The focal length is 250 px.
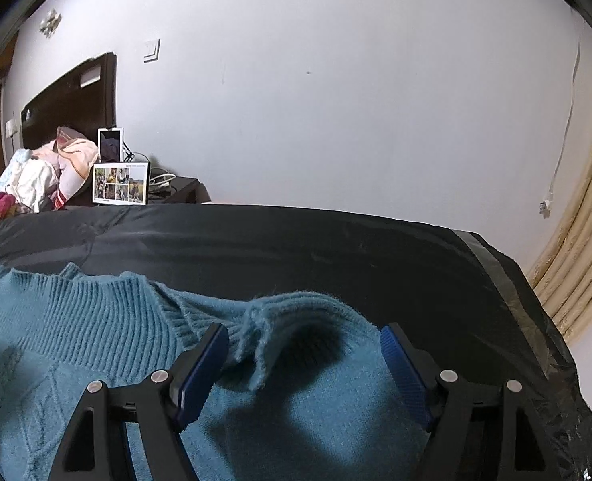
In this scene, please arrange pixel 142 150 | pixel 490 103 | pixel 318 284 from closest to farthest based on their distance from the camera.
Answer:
1. pixel 318 284
2. pixel 490 103
3. pixel 142 150

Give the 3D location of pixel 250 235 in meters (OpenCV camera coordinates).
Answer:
(-0.055, -0.007, 0.300)

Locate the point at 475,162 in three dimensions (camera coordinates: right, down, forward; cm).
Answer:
(67.8, -31.4, 72.6)

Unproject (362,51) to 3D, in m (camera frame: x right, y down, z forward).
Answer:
(0.207, -0.623, 0.614)

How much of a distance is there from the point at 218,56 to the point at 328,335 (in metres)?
0.943

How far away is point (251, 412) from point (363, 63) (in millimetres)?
892

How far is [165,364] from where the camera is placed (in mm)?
139

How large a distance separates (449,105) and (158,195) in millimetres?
1054

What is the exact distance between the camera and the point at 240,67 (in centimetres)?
69.1

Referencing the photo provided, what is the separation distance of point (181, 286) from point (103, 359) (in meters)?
0.106

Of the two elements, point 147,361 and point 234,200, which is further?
point 234,200

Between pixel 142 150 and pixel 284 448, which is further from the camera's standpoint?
pixel 142 150

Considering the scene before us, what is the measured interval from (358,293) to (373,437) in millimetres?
151

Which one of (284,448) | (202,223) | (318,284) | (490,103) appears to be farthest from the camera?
(490,103)

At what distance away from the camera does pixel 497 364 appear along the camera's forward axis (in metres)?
0.168

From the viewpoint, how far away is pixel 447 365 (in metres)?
0.173

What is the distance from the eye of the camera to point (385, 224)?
0.366 m

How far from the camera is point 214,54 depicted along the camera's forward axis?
668mm

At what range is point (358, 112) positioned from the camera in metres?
0.732

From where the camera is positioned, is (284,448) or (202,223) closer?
(284,448)

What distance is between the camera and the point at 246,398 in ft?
0.407

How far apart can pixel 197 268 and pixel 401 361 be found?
215mm

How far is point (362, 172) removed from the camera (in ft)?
2.750
